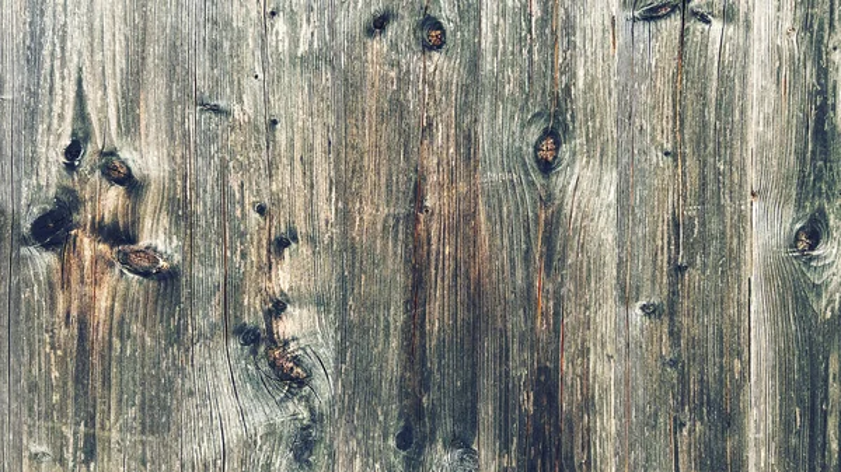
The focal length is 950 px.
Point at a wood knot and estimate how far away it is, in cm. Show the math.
Position in the image: (142, 261)
Edge pixels: (115, 252), (170, 271)
Size in pixels = √((170 − 115)² + (271 − 252)²) = 58 px
Actual size ≈ 4.9 cm
Distance from the camera = focal length × actual size / size in pixels = 950 × 4.9 / 58 = 80.3 cm
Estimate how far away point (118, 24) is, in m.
0.81
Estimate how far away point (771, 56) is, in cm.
80.6
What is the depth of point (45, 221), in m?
0.81
